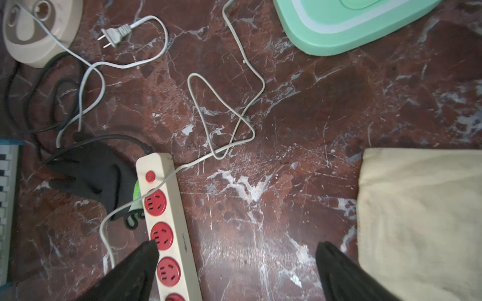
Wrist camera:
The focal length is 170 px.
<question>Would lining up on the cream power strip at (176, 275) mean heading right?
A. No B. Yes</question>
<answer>A</answer>
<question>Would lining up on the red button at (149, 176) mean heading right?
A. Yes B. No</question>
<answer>B</answer>
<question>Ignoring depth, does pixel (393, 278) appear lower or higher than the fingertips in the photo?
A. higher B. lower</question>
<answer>B</answer>
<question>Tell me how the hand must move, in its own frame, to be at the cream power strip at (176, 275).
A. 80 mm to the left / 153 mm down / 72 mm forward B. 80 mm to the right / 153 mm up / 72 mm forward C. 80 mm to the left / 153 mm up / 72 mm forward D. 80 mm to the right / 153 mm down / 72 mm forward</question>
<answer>A</answer>
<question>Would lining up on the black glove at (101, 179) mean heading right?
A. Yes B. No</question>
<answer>B</answer>
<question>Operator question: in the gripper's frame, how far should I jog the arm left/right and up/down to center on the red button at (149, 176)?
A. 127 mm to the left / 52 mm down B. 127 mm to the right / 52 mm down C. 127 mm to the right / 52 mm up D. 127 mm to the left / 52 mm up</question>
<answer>A</answer>
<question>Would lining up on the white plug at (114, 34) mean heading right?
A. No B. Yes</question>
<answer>A</answer>
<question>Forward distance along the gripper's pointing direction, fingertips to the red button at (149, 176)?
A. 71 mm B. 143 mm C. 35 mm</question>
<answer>B</answer>
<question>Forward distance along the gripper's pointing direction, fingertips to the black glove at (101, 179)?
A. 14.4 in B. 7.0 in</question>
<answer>B</answer>
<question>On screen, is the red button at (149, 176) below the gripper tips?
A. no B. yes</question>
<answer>A</answer>
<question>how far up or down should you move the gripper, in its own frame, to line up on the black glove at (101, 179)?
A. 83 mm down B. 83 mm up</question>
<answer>A</answer>
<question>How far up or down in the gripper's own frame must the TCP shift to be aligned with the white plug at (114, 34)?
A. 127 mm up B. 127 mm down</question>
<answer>A</answer>
